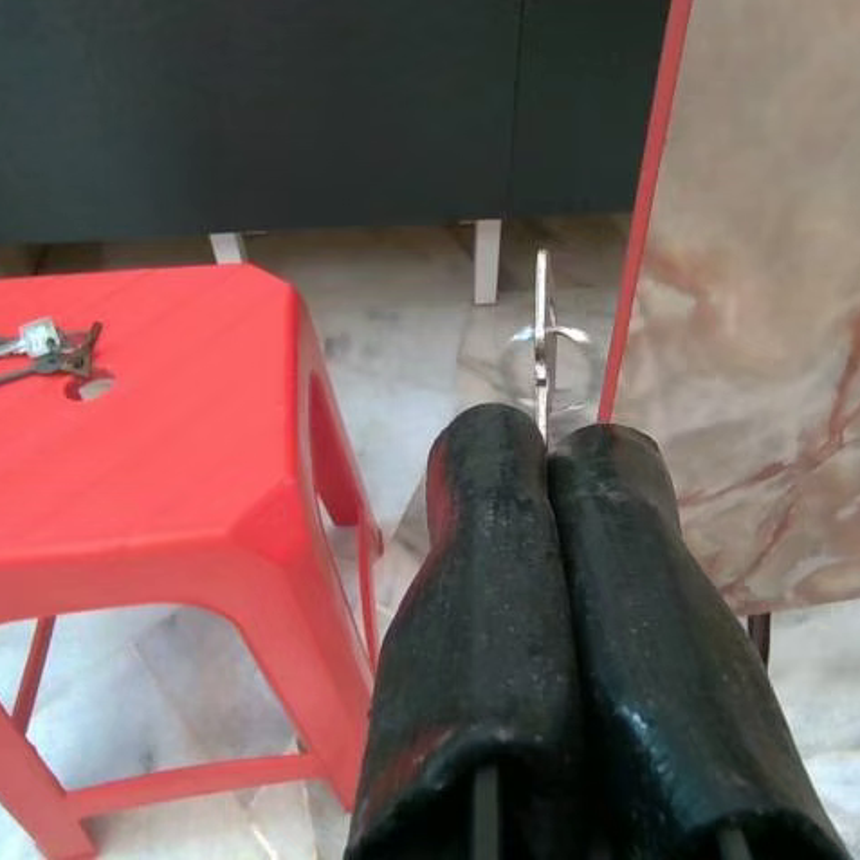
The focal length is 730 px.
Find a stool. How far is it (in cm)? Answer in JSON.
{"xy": [166, 489], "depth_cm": 44.5}
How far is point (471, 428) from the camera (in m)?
0.093
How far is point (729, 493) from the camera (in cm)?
50.5
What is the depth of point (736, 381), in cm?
42.6
